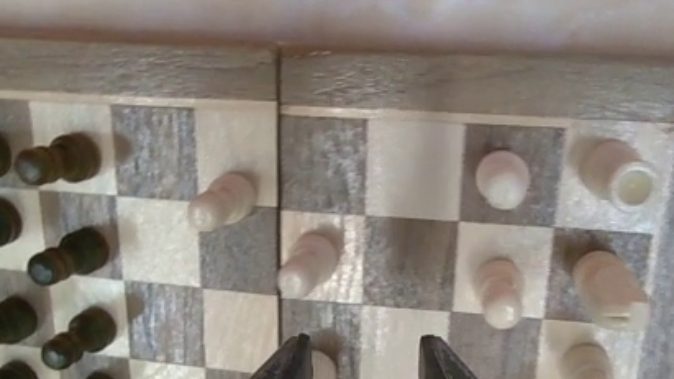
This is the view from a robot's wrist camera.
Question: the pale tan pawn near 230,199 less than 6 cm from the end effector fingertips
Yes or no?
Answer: no

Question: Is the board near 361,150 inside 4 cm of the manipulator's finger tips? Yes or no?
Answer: no

